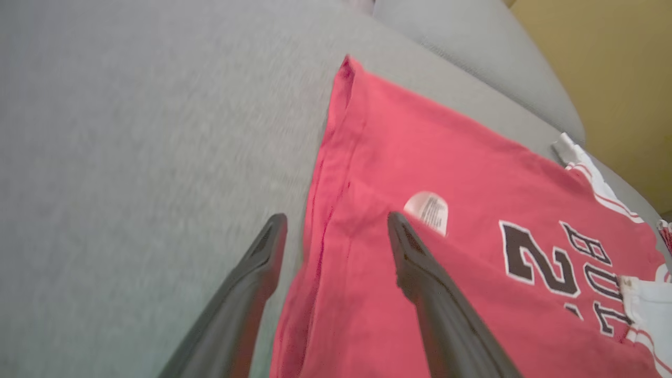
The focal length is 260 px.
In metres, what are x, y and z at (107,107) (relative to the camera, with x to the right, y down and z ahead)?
(-0.118, -0.048, 0.127)

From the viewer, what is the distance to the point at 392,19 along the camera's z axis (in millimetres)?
614

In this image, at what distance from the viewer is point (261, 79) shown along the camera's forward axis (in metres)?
0.175

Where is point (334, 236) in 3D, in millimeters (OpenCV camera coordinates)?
(-1, 18, 134)

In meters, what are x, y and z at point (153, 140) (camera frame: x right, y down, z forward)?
(-0.093, -0.031, 0.129)

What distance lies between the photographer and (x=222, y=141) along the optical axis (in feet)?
0.466

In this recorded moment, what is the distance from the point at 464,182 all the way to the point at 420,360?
13.4 cm

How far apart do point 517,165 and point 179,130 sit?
0.277 m

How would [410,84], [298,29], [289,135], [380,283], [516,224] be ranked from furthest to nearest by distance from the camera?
[410,84] → [298,29] → [516,224] → [289,135] → [380,283]

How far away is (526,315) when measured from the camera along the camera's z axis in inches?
6.33

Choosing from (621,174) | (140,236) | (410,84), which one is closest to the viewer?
(140,236)

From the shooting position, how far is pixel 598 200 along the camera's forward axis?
27.8 centimetres

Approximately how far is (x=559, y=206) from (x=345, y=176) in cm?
22.6

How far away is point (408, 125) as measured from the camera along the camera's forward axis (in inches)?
8.11

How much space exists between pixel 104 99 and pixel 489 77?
619 millimetres

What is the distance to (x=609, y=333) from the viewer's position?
0.191 metres

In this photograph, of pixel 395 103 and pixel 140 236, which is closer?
pixel 140 236

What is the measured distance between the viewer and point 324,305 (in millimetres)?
119

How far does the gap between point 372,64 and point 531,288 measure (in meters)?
0.223

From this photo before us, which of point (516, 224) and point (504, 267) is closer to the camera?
point (504, 267)

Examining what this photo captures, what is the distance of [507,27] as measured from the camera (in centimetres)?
73.4

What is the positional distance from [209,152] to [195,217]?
3.7cm
